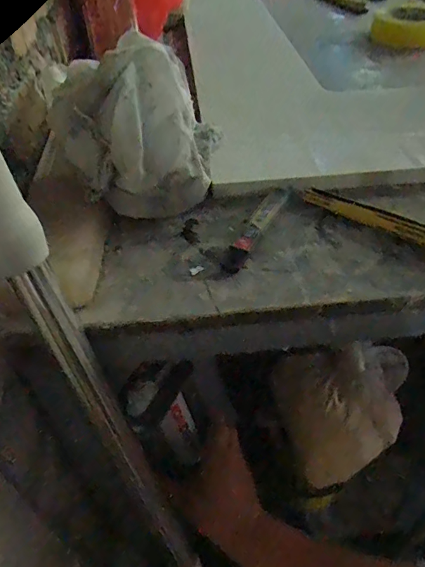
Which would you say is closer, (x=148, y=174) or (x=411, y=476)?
(x=148, y=174)

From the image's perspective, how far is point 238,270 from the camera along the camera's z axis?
12.04 inches

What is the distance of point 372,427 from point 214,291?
0.370m

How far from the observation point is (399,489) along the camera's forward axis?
691mm

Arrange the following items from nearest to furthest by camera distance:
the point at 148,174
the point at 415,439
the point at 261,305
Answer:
the point at 261,305 → the point at 148,174 → the point at 415,439

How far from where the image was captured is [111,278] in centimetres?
30.5

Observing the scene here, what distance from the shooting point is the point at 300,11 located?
755mm

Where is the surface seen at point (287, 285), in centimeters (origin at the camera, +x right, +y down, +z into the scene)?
(5.0, 0.2, 29.2)

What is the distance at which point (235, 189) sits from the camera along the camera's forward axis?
36.7 centimetres

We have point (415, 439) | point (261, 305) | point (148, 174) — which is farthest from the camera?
point (415, 439)

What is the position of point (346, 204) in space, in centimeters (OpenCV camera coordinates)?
(10.7, -6.3, 34.2)

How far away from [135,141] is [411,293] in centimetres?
21.3

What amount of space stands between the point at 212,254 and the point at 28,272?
13.3 cm

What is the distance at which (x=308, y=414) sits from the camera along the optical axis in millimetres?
583

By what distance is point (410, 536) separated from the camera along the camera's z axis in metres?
0.704

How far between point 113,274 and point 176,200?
85mm

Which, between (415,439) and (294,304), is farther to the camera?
(415,439)

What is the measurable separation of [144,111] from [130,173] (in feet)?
0.146

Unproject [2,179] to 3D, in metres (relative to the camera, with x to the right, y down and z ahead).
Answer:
(-0.104, -0.052, 0.213)

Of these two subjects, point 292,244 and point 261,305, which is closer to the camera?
point 261,305

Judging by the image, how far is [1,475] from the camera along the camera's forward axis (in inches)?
11.28

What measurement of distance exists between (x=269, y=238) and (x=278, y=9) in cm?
68.2

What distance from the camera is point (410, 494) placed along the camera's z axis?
27.07 inches
